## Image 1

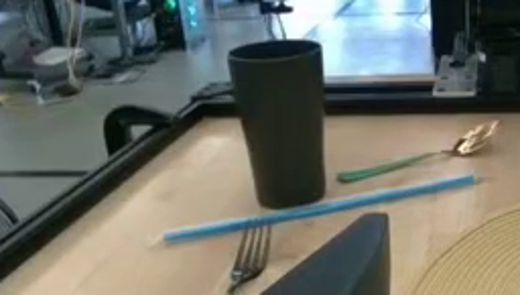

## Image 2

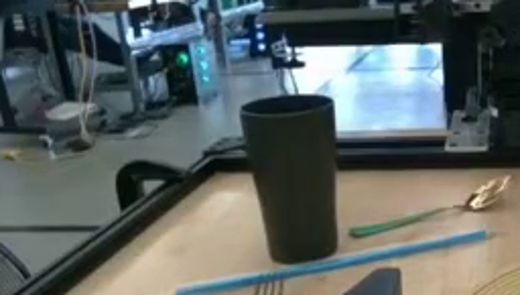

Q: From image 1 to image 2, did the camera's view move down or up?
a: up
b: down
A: a
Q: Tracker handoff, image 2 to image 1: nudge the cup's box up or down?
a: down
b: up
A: b
